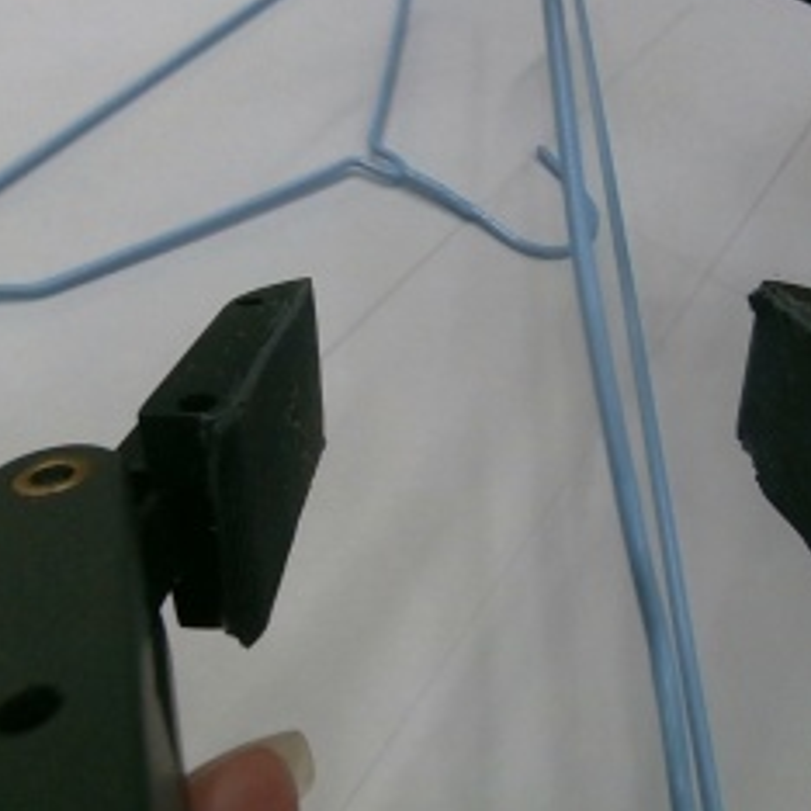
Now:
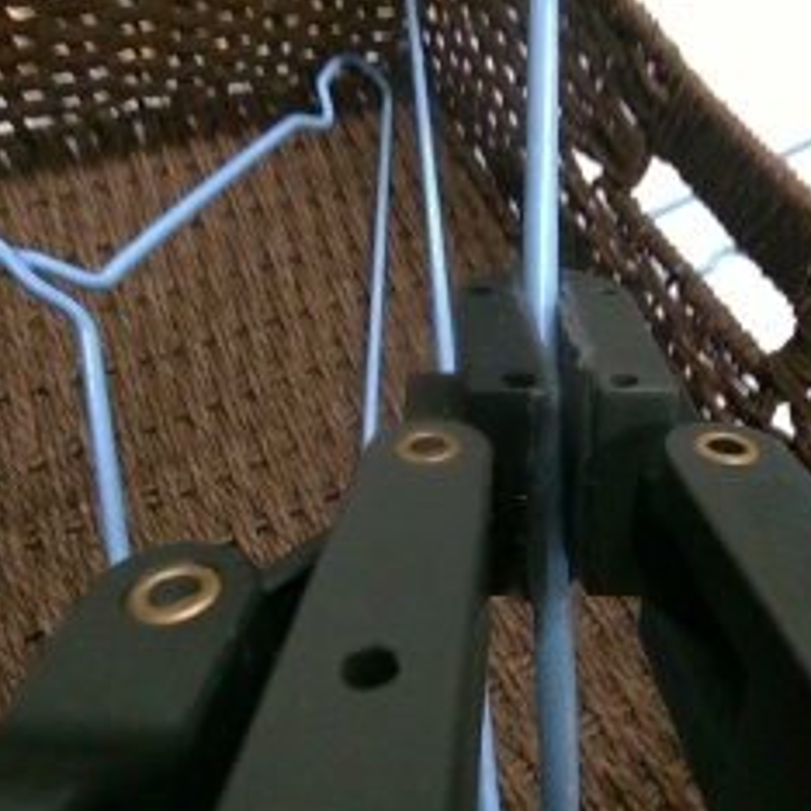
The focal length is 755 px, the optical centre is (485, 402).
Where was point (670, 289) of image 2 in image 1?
out of view
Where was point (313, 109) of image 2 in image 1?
out of view
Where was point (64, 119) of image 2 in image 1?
out of view
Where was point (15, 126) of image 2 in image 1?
out of view
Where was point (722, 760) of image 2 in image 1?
on the gripper
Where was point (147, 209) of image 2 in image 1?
out of view
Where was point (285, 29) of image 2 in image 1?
out of view
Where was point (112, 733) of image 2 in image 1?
on the gripper
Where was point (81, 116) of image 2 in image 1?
out of view
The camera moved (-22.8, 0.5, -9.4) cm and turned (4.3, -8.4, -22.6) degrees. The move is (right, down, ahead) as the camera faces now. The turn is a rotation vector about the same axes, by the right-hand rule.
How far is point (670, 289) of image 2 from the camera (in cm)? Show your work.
Match in image 1: out of view, so can't triangulate
Estimated depth ≈ 26.3 cm
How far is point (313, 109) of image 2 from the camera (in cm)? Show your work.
Match in image 1: out of view, so can't triangulate
Estimated depth ≈ 33.7 cm
